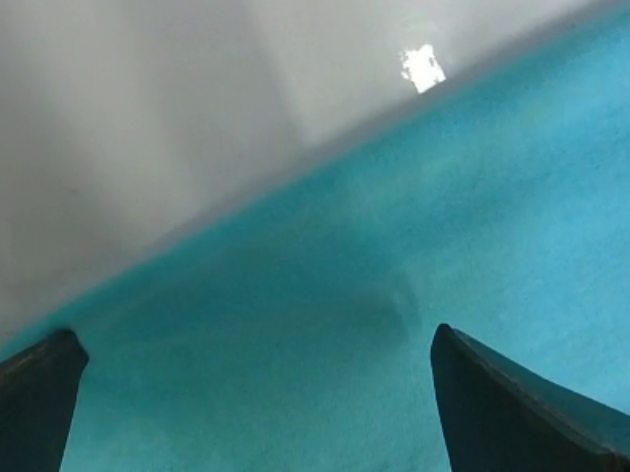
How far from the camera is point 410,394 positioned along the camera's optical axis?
0.170m

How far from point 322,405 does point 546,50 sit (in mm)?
101

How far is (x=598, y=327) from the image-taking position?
0.568ft

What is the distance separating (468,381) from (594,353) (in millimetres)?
68

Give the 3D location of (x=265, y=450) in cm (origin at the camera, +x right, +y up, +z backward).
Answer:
(-1.4, -5.9, -16.8)

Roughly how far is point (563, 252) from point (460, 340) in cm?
4.6

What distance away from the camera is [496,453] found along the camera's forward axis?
0.365 ft

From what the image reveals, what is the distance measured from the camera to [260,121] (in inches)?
5.44

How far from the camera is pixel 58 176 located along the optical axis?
133 millimetres

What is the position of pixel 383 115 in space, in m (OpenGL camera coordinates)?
(0.015, 0.027, -0.143)

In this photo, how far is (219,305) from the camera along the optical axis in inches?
5.96

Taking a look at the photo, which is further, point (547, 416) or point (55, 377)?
point (55, 377)

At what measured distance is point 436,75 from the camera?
143 mm

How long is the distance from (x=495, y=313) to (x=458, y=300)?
0.011 meters

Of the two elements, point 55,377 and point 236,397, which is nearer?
point 55,377

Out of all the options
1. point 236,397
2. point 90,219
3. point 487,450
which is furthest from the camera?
point 236,397

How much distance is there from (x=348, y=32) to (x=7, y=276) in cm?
9.4

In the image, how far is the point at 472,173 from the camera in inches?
5.95

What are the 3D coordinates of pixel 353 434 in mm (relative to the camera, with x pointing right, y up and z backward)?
(10, -55, -171)

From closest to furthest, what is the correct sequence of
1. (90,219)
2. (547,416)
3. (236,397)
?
(547,416) < (90,219) < (236,397)

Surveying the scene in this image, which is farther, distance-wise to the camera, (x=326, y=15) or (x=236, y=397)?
(x=236, y=397)

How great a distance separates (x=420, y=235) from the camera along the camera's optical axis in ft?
0.506

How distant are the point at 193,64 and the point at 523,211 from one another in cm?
8.6
